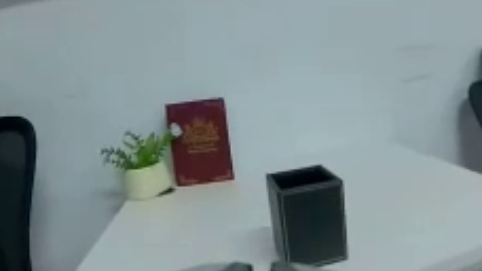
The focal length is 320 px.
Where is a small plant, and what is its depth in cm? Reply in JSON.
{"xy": [142, 157], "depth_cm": 78.7}
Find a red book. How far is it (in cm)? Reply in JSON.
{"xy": [201, 138], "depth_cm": 82.9}
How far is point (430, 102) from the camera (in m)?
1.028
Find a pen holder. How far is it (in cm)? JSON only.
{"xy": [305, 214], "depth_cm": 38.6}
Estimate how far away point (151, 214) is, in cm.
65.6
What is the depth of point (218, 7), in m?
0.888
